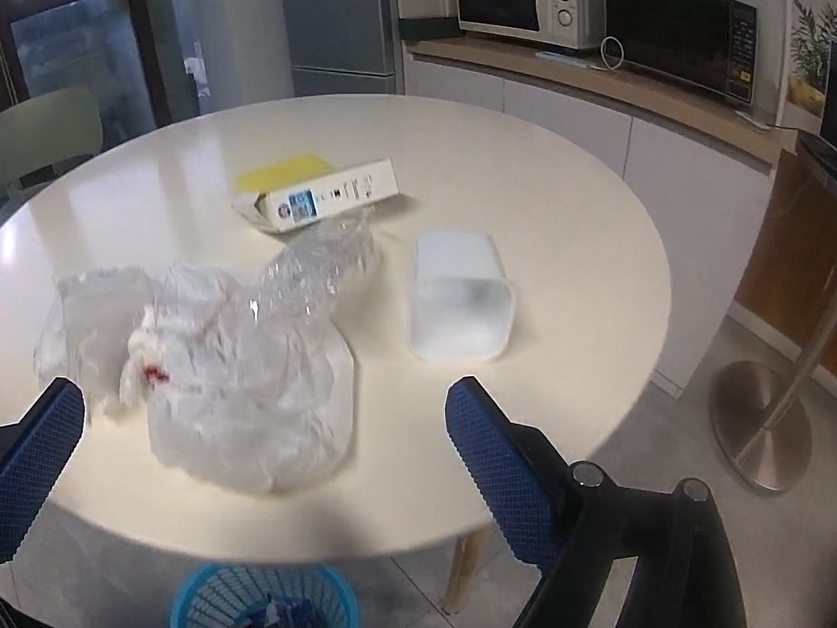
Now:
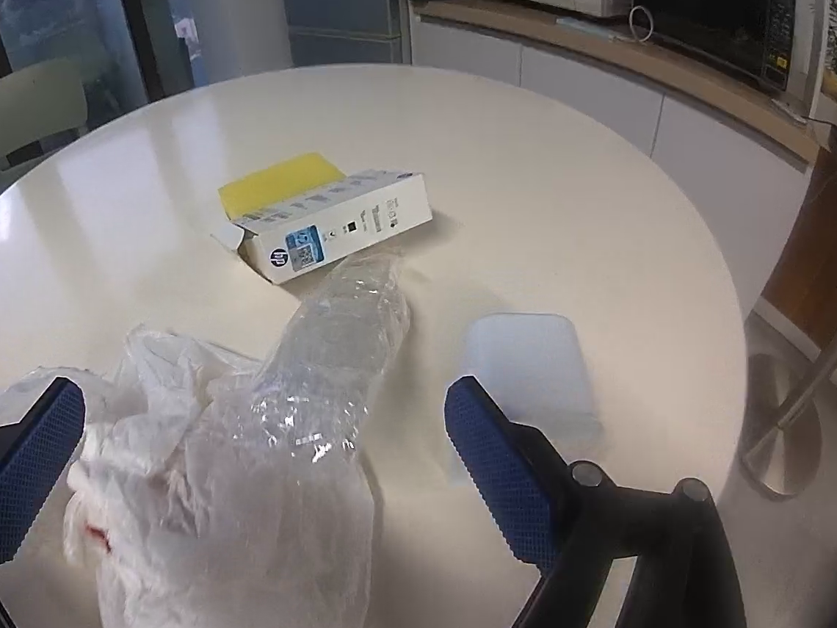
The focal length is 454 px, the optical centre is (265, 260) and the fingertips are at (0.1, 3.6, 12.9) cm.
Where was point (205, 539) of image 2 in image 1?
[234, 363]
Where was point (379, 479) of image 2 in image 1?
[356, 352]
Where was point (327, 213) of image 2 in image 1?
[319, 182]
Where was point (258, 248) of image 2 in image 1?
[268, 204]
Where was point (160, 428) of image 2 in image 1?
[200, 306]
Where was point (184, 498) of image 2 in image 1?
[217, 345]
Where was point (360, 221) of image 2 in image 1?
[343, 190]
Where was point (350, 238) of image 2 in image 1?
[336, 201]
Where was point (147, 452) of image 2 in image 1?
[192, 317]
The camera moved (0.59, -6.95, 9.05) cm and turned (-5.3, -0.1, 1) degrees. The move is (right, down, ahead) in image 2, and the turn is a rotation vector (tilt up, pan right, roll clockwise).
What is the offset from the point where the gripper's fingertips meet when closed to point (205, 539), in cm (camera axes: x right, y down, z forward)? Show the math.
In image 1: (234, 363)
Lens distortion: too large to triangulate
Depth by eye ≈ 14.5 cm
Right of the camera ≈ -2.2 cm
Down from the camera ≈ 10.4 cm
Offset = (right, down, depth) - fingertips = (-2.2, 10.4, 14.5) - (0.1, 3.6, 12.9) = (-2.3, 6.8, 1.6) cm
Would closing now pinch that exact spot? no
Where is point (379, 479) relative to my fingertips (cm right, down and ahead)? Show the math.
In image 1: (356, 352)
Lens distortion: too large to triangulate
Depth by eye ≈ 18.8 cm
Right of the camera ≈ 5.3 cm
Down from the camera ≈ 10.2 cm
Offset = (right, down, depth) - fingertips = (5.3, 10.2, 18.8) - (0.1, 3.6, 12.9) = (5.2, 6.6, 5.9) cm
Would closing now pinch that exact spot? no
